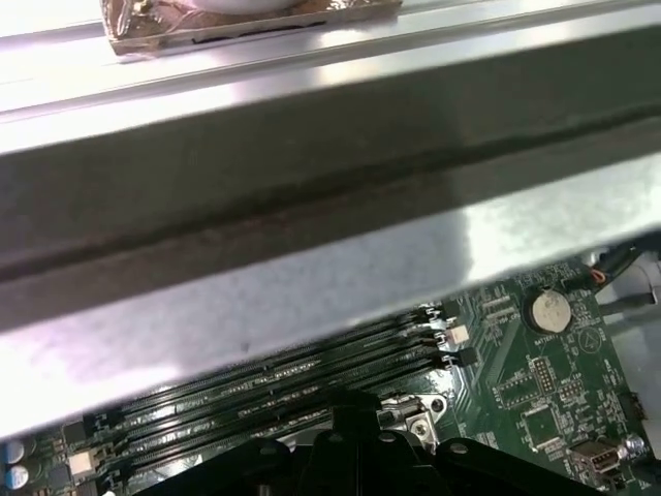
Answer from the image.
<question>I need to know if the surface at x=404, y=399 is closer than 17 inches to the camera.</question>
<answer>yes</answer>
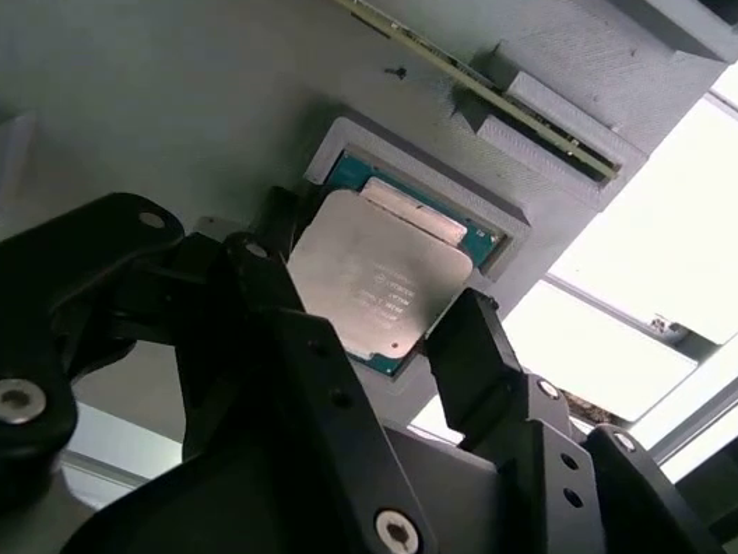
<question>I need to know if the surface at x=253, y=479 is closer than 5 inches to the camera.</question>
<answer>yes</answer>
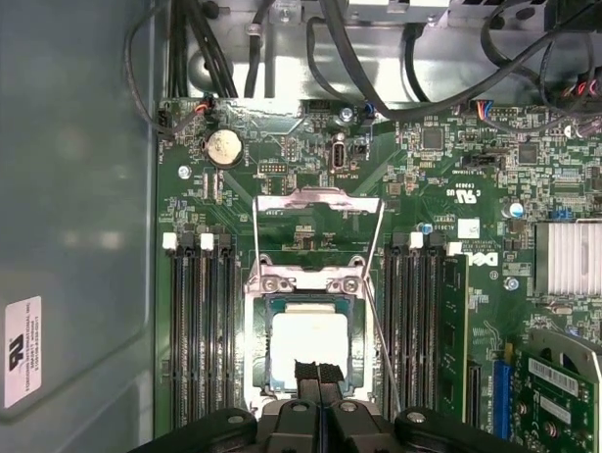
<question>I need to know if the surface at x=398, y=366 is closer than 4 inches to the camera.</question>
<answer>no</answer>
